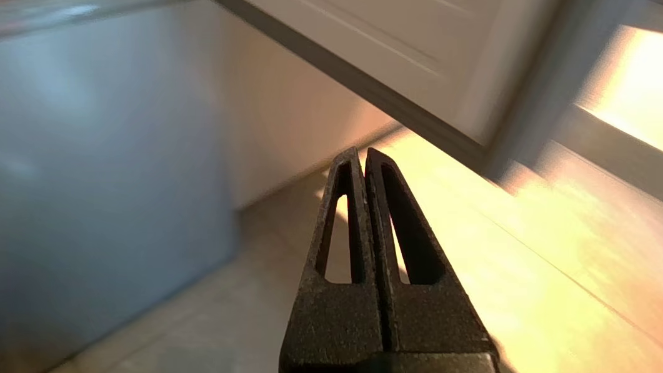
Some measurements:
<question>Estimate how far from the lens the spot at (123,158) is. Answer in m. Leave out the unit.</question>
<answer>0.705</answer>
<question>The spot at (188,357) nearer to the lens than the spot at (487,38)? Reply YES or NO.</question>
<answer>NO</answer>
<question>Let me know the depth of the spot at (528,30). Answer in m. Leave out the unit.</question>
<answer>0.262</answer>
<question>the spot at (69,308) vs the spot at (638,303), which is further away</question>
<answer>spot at (638,303)</answer>
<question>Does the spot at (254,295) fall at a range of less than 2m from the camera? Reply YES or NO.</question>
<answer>YES</answer>
